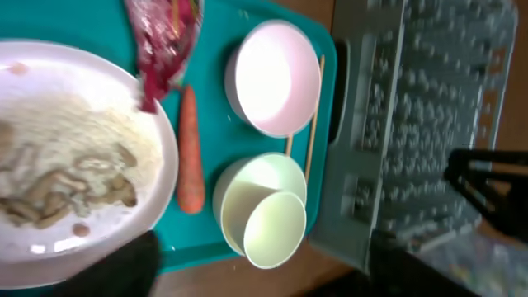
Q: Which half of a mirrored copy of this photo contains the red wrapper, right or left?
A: right
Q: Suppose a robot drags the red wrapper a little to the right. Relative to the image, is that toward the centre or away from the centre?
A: toward the centre
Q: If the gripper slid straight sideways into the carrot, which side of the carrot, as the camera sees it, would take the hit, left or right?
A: right
